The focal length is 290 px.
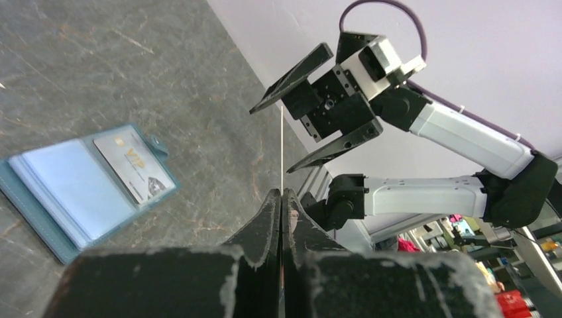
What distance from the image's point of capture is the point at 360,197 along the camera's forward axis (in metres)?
0.507

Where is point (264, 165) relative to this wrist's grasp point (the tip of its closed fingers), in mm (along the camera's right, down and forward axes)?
(-43, -8, 444)

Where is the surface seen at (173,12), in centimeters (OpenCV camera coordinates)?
(-23.5, -30.9, 59.7)

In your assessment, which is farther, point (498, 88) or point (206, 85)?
point (498, 88)

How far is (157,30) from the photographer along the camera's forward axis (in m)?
0.518

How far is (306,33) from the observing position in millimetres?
759

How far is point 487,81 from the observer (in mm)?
668

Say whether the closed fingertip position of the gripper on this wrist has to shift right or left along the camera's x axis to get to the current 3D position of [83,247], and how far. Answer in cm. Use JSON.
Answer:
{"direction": "left", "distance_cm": 17.5}

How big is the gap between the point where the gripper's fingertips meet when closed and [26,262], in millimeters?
225

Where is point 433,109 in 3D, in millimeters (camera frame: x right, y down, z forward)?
(214, -73, 411)

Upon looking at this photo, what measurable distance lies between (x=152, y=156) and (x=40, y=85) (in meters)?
0.131

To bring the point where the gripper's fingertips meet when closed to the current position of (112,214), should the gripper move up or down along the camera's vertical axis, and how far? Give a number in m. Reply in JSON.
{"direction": "down", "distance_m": 0.035}

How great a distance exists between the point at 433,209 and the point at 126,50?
55.8 cm

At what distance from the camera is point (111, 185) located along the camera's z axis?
0.965ft

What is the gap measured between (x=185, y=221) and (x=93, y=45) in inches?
10.56

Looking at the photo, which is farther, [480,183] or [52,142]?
[480,183]

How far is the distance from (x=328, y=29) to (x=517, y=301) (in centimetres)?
312.2

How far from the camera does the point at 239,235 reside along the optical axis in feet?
0.290

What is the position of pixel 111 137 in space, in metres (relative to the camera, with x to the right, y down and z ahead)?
(-0.199, -0.026, 0.325)

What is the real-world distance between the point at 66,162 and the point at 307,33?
2.141ft

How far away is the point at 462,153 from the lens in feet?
1.429

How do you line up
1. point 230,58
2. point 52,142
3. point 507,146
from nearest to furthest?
point 52,142 < point 507,146 < point 230,58

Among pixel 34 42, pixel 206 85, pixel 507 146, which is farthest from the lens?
pixel 206 85

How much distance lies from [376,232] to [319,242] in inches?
32.99

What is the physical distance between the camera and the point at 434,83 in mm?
703

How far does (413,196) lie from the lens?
491 millimetres

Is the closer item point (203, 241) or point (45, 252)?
point (45, 252)
